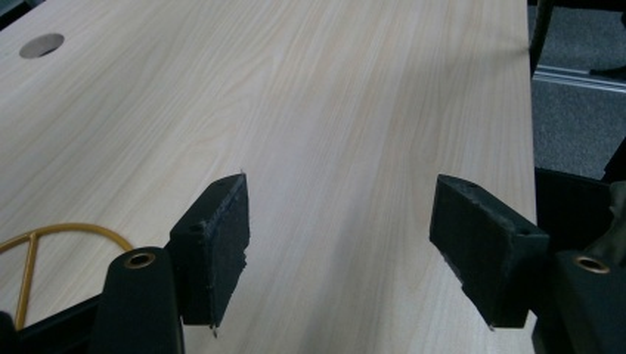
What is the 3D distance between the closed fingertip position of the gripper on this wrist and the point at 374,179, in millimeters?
125

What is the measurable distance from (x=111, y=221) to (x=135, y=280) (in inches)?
7.96

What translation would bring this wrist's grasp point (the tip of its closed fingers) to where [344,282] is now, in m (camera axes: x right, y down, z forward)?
(0.009, 0.056, 0.080)

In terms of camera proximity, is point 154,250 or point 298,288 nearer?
point 154,250

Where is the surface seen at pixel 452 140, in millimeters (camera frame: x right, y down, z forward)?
(108, -28, 247)

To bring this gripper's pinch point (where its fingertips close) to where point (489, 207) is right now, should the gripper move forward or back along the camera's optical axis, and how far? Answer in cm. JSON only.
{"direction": "back", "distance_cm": 3.4}

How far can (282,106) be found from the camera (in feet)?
0.93

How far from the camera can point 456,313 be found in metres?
0.18

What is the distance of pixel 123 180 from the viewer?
250 millimetres

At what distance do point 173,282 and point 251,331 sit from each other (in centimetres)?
13.8

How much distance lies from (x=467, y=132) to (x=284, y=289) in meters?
0.18

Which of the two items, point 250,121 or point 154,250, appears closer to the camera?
point 154,250

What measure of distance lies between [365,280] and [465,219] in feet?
0.39

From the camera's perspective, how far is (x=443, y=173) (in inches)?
9.09

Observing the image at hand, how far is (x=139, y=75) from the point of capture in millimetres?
324

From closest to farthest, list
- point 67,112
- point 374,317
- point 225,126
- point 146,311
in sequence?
point 146,311 < point 374,317 < point 225,126 < point 67,112

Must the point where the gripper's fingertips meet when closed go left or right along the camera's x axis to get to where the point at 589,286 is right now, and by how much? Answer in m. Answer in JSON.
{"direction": "right", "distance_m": 0.042}

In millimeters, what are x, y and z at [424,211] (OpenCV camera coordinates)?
(75, 23, 215)

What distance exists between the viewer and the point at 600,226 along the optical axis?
14.86 inches

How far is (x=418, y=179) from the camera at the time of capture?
230 millimetres

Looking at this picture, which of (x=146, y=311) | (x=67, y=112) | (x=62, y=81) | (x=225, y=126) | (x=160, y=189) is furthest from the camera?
(x=62, y=81)

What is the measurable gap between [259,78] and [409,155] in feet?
0.53

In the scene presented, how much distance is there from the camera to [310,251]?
0.676ft

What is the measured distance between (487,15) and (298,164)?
0.884ft

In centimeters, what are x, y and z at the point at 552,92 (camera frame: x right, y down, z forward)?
(92.0, -32.7, 122.0)

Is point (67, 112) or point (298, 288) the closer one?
point (298, 288)

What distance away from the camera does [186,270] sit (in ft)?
0.23
